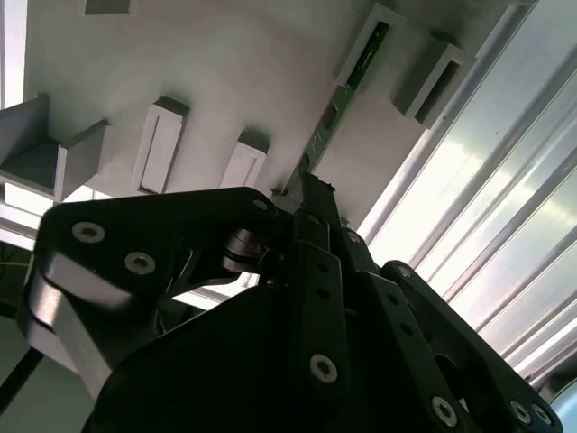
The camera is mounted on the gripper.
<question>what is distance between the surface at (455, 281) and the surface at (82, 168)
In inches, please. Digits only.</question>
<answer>10</answer>
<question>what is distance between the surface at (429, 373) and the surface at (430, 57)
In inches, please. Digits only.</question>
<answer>6</answer>
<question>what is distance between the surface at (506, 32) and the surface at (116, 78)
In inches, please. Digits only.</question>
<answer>8</answer>
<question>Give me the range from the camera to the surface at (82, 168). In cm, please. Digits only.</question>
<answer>19</answer>
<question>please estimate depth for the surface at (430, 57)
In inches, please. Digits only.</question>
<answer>6</answer>
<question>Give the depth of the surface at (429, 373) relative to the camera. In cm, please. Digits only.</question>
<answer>7</answer>
